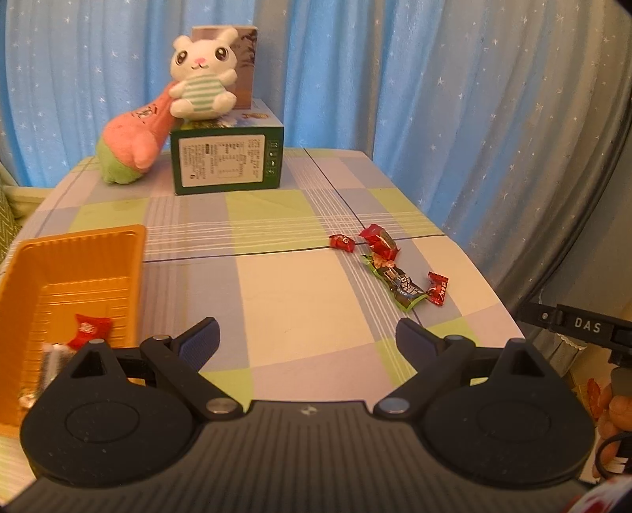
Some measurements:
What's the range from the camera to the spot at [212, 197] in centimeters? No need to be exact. 52
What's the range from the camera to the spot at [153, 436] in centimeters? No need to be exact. 5
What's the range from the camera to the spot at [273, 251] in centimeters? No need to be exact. 43
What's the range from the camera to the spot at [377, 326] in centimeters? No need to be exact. 35
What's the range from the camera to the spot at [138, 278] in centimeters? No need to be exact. 27
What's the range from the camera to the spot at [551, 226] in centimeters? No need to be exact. 97
